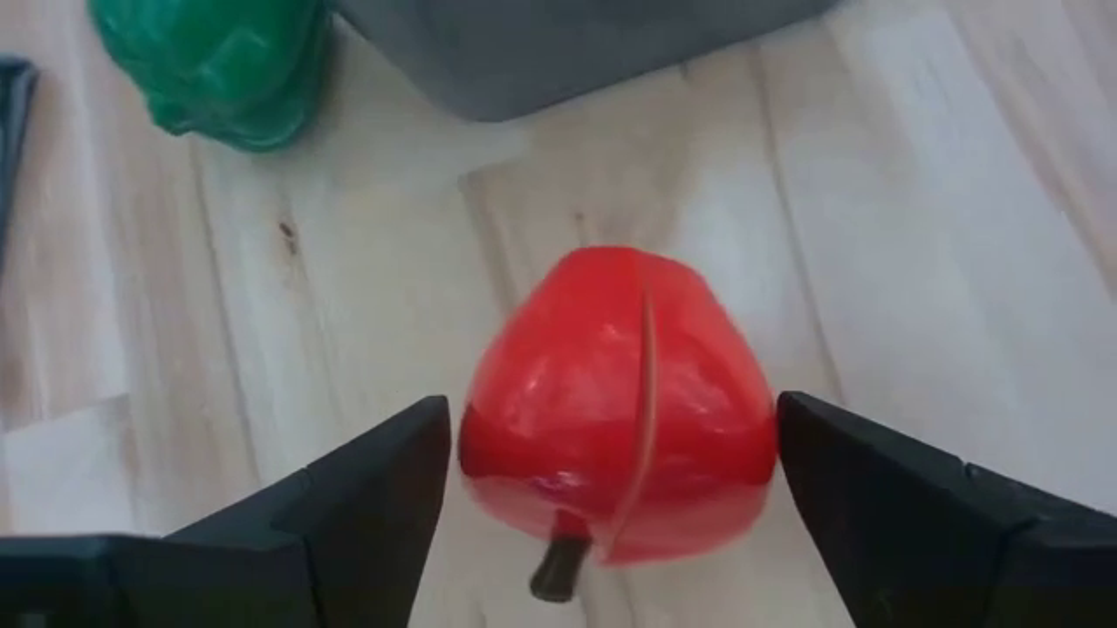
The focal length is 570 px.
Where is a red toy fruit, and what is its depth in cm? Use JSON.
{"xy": [611, 410], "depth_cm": 8.7}
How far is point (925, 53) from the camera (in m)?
0.14
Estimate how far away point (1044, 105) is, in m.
0.13
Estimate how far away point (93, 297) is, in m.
0.17
